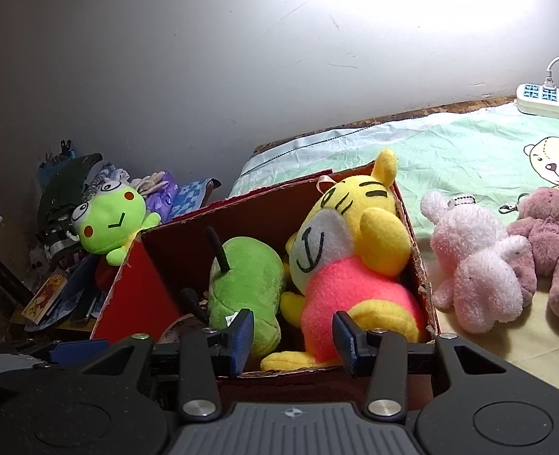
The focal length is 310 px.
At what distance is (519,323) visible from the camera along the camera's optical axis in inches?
9.04

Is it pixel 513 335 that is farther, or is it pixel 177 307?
pixel 177 307

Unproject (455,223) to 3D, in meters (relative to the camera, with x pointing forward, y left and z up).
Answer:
(0.269, -0.167, 0.005)

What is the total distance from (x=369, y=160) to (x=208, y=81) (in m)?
0.417

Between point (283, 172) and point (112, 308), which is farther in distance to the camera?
point (283, 172)

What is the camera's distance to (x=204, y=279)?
0.391 meters

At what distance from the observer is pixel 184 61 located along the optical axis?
2.104 feet

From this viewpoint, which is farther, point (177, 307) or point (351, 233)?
point (177, 307)

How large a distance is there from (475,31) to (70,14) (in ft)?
3.196

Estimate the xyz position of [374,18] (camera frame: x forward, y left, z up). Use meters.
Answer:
(0.511, -0.182, 0.418)

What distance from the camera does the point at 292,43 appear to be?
583mm

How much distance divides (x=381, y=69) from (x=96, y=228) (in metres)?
0.629

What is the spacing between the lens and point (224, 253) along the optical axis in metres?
0.267

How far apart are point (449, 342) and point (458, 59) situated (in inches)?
26.41

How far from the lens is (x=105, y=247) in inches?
19.27

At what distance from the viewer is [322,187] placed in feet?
0.987

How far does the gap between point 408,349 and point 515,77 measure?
2.420 feet

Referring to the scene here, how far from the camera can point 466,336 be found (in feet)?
0.810

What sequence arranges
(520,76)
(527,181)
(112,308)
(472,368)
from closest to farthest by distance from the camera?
(472,368) → (112,308) → (527,181) → (520,76)

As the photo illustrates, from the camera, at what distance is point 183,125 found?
0.761m

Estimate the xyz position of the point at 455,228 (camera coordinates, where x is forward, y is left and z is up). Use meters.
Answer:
(0.267, -0.166, 0.000)

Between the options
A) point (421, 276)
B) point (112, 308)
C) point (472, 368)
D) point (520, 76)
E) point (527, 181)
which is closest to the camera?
point (472, 368)

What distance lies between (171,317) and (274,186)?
0.216m
